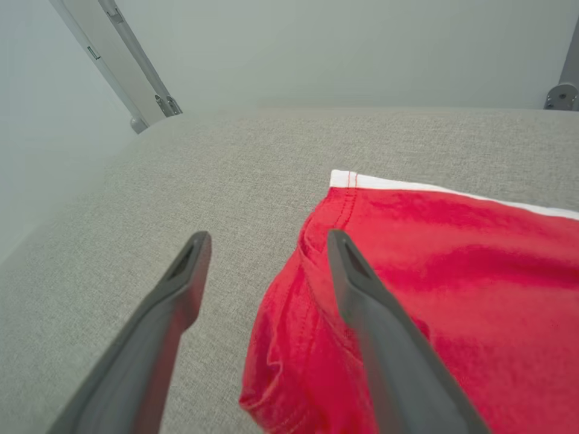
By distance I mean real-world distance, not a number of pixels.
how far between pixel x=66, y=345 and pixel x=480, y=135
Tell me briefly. The real-world distance between pixel x=66, y=345 and pixel x=480, y=135 is approximately 389mm.
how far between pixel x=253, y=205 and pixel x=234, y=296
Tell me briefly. The real-world distance between pixel x=253, y=205 and pixel x=234, y=296 is approximately 87mm.
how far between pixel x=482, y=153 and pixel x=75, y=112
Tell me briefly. The real-world distance between pixel x=482, y=153 and pixel x=75, y=112 is approximately 898mm.
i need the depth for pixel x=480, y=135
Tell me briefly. Pixel x=480, y=135 appears at a camera distance of 261mm.
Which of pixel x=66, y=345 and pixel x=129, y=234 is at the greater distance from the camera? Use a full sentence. Comparing how far pixel x=66, y=345 and pixel x=129, y=234 are from the camera, the farther is pixel x=129, y=234.
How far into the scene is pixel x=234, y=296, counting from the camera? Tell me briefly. Pixel x=234, y=296 has a depth from the camera of 209mm.
